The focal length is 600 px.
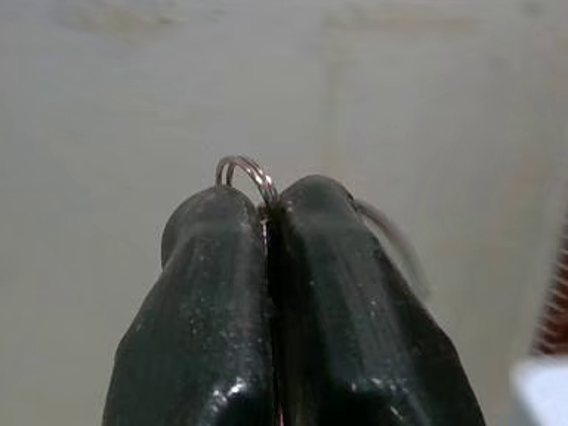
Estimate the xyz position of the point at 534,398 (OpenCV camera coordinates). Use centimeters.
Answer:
(11.6, 8.7, 30.0)

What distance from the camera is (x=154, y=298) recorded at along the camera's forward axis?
0.220 ft

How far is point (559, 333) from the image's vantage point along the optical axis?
2.614 feet

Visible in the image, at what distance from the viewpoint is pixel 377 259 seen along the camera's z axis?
7.2 cm

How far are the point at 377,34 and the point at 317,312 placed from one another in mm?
606

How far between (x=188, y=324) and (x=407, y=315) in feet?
0.076

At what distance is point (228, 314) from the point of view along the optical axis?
0.207 ft

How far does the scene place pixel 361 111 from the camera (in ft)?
2.177

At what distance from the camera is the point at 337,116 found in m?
0.662

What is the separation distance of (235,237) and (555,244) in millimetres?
750

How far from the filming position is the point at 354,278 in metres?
0.068

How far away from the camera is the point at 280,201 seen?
0.090 meters

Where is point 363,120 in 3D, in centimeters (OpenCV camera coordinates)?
(8.5, -10.2, 66.8)

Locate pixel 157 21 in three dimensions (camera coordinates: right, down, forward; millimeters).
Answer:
(-130, -197, 599)

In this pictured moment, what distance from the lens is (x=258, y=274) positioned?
0.233ft
